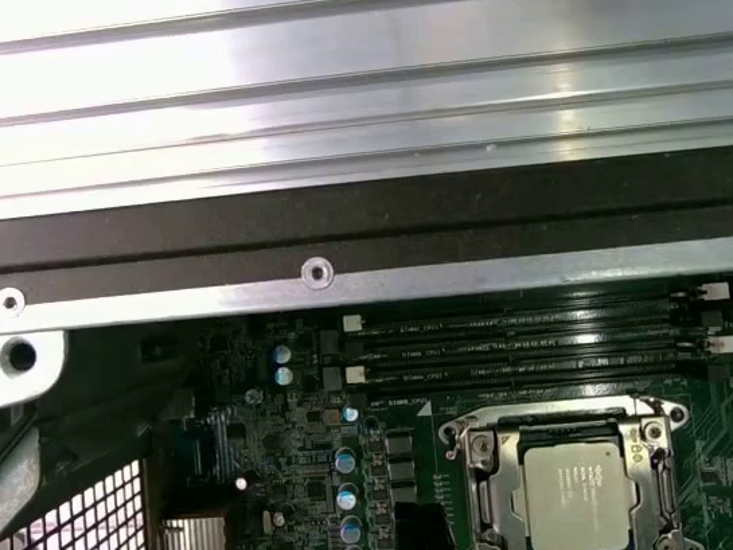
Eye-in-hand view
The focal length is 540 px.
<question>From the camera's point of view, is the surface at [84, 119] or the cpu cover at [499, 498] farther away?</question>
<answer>The surface at [84, 119] is further.</answer>
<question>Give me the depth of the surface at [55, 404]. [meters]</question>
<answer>It's roughly 0.104 meters from the lens.</answer>
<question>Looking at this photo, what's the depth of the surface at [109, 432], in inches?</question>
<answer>Roughly 5.5 inches from the viewpoint.</answer>
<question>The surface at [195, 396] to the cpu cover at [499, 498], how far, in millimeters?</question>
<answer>About 129 millimeters apart.</answer>
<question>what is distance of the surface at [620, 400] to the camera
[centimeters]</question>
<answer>Somewhere near 22.3 centimeters.</answer>
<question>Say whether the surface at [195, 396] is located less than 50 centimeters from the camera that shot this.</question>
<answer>Yes.</answer>
